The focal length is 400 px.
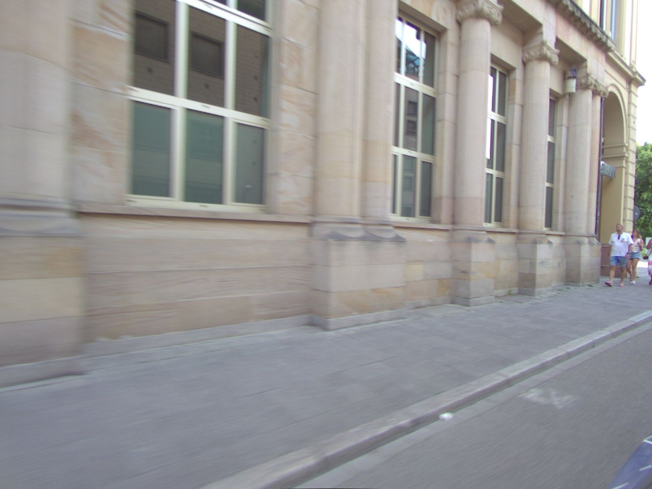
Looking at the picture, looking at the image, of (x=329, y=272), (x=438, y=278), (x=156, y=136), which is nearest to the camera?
(x=156, y=136)

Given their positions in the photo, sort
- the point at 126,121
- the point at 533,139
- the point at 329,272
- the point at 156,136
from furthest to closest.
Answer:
the point at 533,139
the point at 329,272
the point at 156,136
the point at 126,121

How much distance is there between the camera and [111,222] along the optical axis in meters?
4.34

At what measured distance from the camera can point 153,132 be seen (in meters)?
4.90

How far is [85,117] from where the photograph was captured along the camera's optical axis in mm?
4211

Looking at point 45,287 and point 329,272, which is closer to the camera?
point 45,287

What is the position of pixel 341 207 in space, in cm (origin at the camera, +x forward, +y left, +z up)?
(585, -22, 52)

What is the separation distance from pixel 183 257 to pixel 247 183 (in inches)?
58.1

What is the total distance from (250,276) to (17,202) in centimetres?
255

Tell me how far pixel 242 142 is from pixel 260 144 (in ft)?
0.92

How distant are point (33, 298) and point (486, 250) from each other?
24.0 ft

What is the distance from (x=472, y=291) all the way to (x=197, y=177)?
545 cm

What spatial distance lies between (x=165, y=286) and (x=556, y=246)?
10556mm

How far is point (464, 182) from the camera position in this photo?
26.5ft

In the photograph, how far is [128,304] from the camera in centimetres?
437

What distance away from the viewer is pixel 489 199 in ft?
31.3

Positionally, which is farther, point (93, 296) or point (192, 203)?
point (192, 203)

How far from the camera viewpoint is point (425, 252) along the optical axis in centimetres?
757

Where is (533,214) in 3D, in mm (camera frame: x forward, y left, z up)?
(10519, -5447, 770)

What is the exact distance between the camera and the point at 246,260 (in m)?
5.23

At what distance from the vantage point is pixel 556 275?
11139 mm

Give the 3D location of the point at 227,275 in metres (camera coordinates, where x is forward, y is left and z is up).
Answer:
(5.08, 1.23, -0.37)

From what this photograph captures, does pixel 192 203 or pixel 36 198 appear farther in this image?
pixel 192 203
